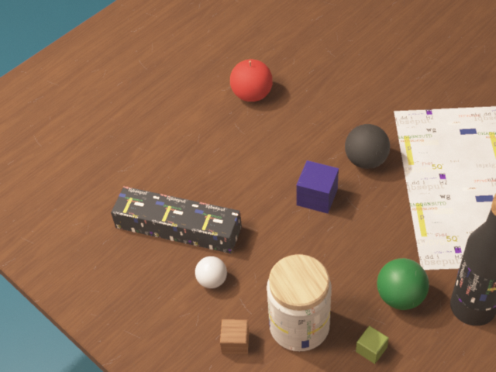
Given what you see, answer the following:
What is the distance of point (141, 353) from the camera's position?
3.452 ft

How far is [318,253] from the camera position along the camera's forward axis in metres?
1.133

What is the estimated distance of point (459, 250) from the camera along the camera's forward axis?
1.123 m

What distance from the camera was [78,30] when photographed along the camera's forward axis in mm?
1454

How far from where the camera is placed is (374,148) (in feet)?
3.849

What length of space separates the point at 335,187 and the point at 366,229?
0.077 meters

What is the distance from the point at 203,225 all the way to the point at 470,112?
0.472m

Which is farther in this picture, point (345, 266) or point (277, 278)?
point (345, 266)

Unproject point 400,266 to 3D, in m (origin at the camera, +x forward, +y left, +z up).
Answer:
(1.036, -0.194, -0.102)

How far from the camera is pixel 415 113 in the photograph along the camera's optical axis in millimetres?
1286

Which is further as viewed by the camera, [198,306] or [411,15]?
[411,15]

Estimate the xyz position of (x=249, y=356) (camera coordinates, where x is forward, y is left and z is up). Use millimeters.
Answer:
(1042, -2, -218)

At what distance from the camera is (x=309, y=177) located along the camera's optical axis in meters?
1.157

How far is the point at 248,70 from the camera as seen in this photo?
50.29 inches

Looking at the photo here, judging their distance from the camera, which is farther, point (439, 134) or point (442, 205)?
point (439, 134)

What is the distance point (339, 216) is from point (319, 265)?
20.0cm

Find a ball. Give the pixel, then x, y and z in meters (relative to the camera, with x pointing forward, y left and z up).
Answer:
(211,272), at (1.077, 0.049, -0.115)

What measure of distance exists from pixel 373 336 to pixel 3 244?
1.779 feet
